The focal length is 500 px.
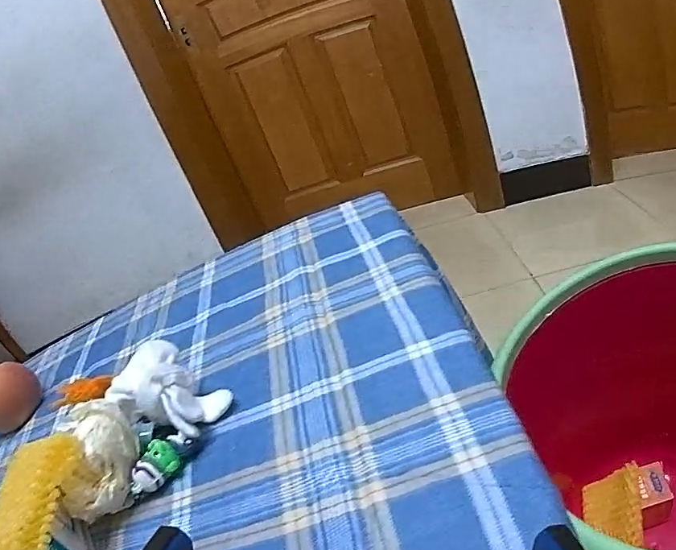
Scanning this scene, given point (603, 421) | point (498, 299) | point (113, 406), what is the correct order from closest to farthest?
point (113, 406) → point (603, 421) → point (498, 299)

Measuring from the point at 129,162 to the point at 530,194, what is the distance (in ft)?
4.530

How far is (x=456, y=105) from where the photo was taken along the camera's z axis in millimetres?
1527

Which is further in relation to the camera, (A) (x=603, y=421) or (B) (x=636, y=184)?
(B) (x=636, y=184)

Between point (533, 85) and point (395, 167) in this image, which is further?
point (395, 167)

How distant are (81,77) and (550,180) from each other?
5.329 ft

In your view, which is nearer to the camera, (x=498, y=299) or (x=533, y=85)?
(x=498, y=299)

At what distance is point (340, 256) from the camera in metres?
0.418

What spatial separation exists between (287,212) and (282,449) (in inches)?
67.98

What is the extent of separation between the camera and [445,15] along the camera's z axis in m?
1.382

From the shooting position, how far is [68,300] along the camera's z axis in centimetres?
177.2

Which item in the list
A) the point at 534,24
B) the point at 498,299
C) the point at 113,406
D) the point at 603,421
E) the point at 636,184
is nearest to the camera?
the point at 113,406

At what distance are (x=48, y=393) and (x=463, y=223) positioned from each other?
1477mm

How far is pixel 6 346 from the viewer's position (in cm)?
167.7

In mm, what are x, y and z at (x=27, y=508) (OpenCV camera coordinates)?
(-152, 101, 184)

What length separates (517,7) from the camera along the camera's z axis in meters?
1.360

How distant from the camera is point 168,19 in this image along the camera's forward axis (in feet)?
5.126

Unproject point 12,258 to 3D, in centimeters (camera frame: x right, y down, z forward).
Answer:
(-126.9, -14.7, 165.2)

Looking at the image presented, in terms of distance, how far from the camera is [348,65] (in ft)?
5.482

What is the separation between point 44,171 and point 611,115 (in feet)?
6.931

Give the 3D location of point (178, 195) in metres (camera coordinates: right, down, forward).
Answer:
(-0.542, -0.293, 1.637)

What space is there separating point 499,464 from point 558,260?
1.259 m

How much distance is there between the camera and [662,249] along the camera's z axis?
0.989 feet
